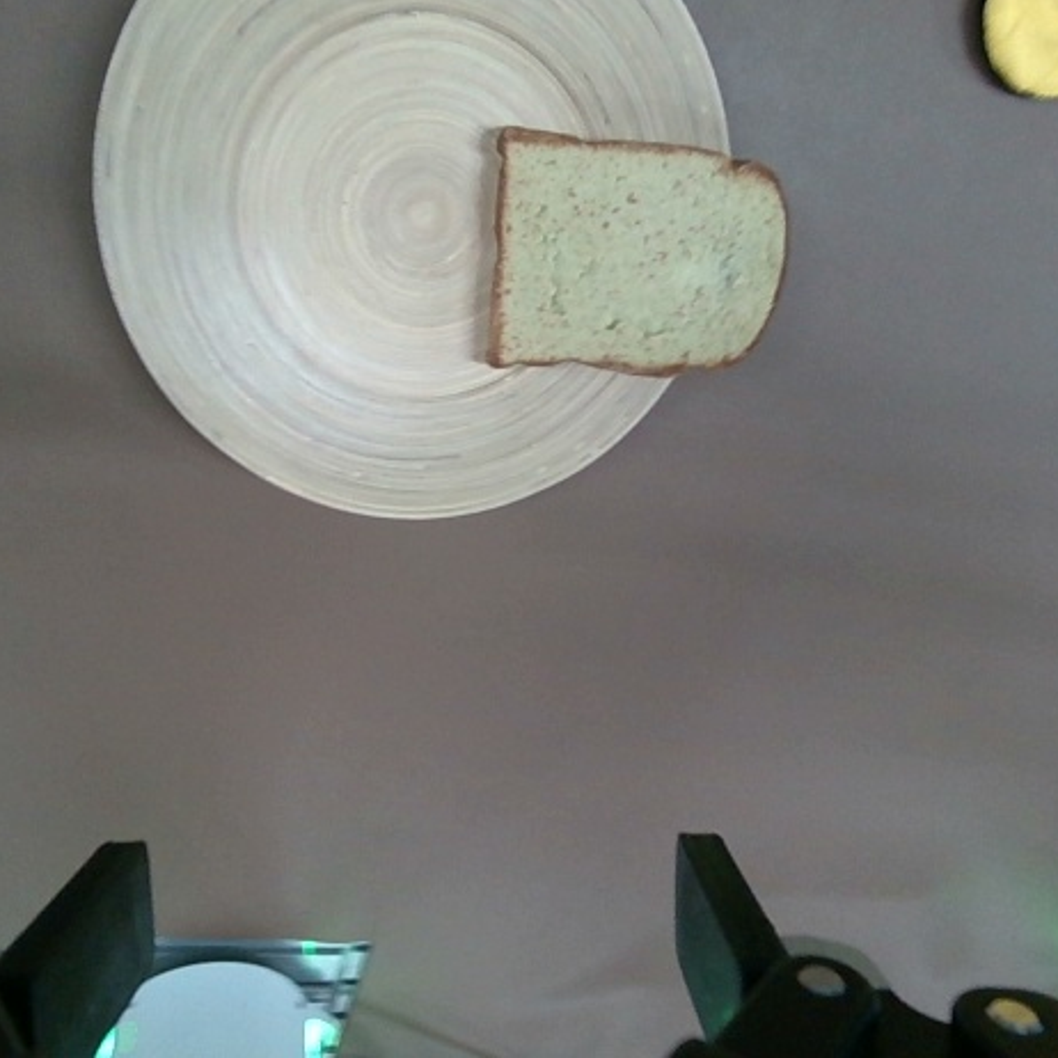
which way does the plate @ (308, 108) need to move to get to the bread @ (642, 255)? left or right? Right
Is the 7 cm opening of the gripper too small for the bread @ (642, 255)? Answer yes or no. Yes
